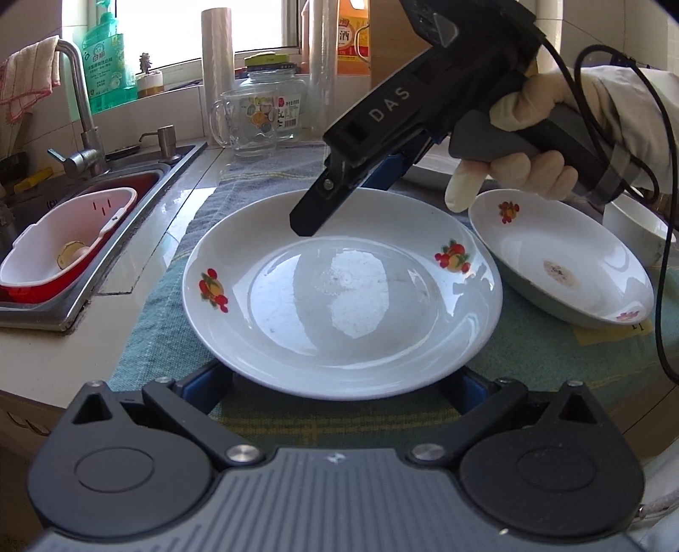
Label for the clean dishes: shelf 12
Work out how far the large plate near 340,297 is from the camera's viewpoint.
about 0.186 m
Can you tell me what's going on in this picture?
A gripper is in front of a white plate with fruit decorations on a cloth-covered kitchen counter, while a gloved hand holds another black device over it, with a sink and other dishes nearby.
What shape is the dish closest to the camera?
It is round.
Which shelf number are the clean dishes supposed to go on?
The clean dishes go on shelf 12.
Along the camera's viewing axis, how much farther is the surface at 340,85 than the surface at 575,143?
about 0.371 m
